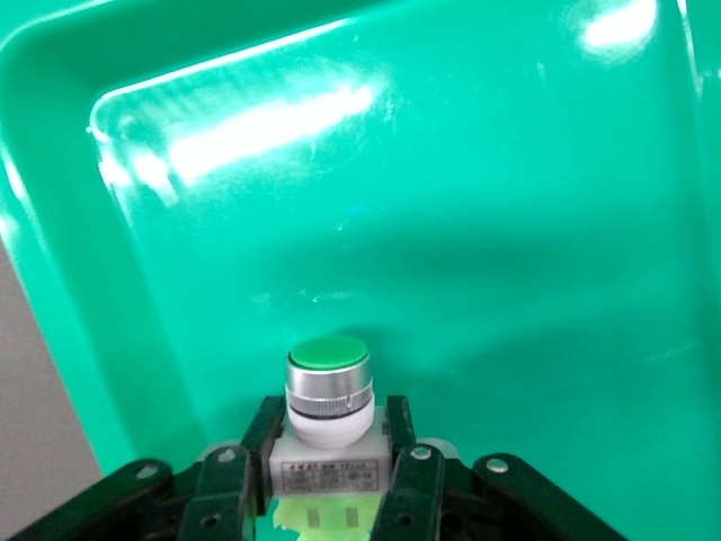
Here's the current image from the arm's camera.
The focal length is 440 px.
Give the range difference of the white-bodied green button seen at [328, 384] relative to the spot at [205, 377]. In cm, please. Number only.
-5.0
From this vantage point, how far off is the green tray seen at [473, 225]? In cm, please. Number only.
16.6
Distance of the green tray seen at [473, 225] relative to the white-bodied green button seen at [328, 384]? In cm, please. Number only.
8.2
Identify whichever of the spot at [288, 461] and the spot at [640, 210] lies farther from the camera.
spot at [640, 210]
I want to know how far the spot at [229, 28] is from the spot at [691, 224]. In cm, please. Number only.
18.3
